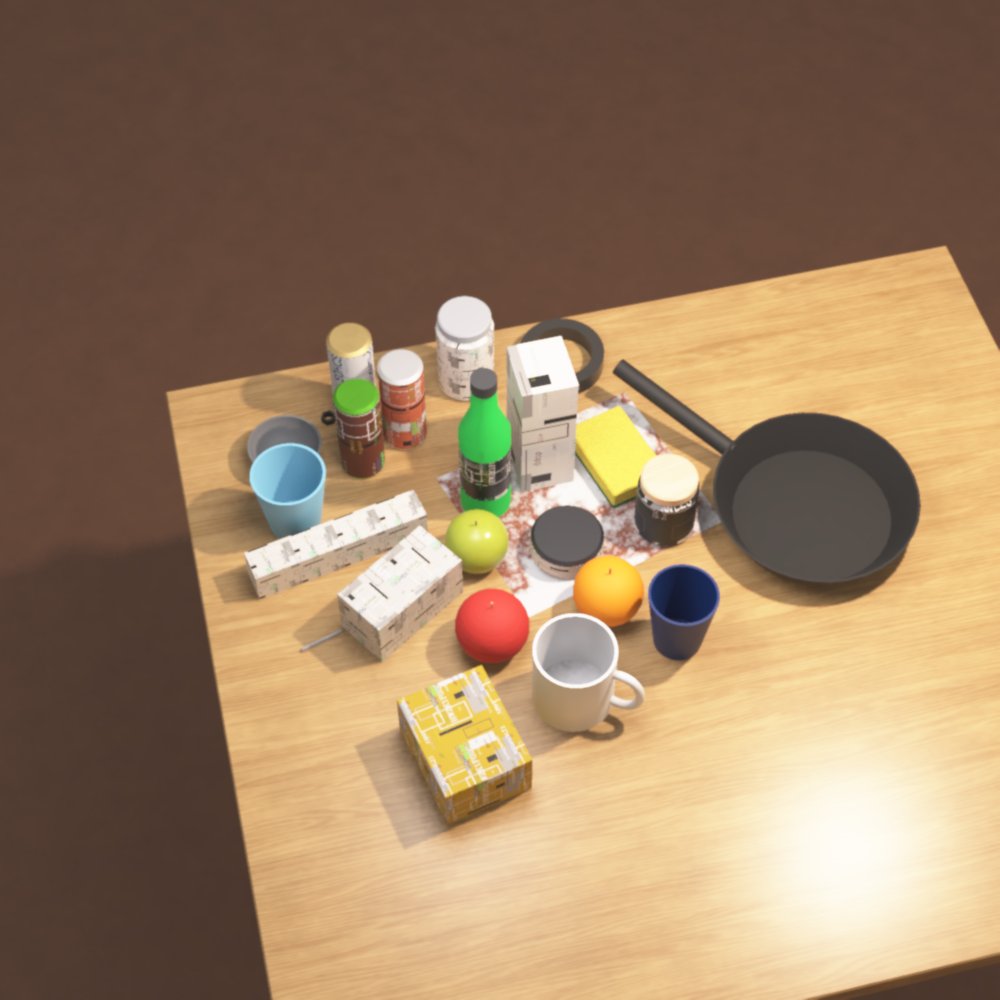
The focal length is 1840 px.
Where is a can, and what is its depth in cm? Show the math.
Position in the image: (565, 540)
Opposite edges: (530, 542), (603, 542)
Apparent size = 603 - 530 = 73 px
True size ~ 8.4 cm
Depth = focal length * true size / apparent size = 1840 * 8.4 / 73 = 211.7 cm
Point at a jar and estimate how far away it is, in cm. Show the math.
Position in the image: (666, 500)
Opposite edges: (662, 545), (671, 454)
Apparent size = sqrt((671 - 662)**2 + (545 - 454)**2) = 91 px
True size ~ 11.0 cm
Depth = focal length * true size / apparent size = 1840 * 11.0 / 91 = 222.4 cm
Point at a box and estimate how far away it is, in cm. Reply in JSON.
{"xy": [541, 412], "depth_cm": 206.9}
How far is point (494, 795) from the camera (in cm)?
194.2
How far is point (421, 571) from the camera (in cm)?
204.4
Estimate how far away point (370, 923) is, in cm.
188.5
